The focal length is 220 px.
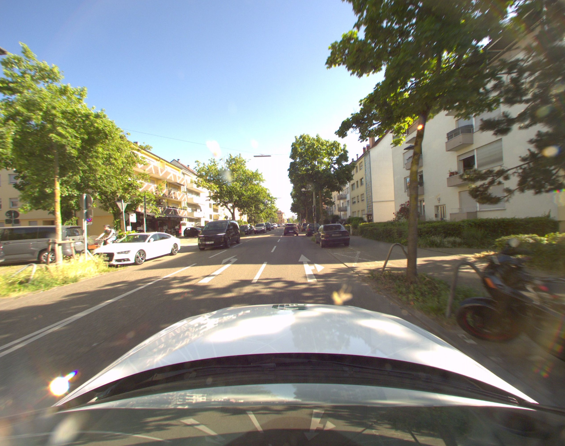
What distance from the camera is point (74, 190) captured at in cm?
1364

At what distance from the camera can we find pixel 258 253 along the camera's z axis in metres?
10.9

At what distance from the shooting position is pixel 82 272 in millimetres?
7539

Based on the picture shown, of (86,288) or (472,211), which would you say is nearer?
(86,288)

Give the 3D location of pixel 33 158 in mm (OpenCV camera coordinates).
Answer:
(-8959, -2287, 7938)

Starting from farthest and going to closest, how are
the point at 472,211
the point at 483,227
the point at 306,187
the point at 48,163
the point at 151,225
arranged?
the point at 151,225 > the point at 306,187 > the point at 472,211 > the point at 483,227 > the point at 48,163

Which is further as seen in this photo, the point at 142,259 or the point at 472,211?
the point at 472,211

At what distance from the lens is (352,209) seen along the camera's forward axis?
142 feet

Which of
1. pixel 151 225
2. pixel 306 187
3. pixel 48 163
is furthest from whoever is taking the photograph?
pixel 151 225

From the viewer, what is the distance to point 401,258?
8.00m

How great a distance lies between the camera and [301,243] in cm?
1583

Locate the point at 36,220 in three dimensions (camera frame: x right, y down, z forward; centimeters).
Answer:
(-2848, -30, 2561)

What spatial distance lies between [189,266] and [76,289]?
306cm

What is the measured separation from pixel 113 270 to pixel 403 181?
2732cm

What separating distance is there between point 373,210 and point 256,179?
18335 mm

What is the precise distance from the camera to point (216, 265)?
8179 mm

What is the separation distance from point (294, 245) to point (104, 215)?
78.6 ft

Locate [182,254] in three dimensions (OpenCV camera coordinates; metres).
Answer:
(-5.71, 1.81, 12.48)

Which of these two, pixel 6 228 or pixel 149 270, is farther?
pixel 6 228

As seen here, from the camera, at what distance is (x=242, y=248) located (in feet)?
43.4

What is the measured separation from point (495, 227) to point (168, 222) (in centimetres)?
4125

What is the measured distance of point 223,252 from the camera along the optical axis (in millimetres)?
11839

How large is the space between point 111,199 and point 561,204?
3399 cm
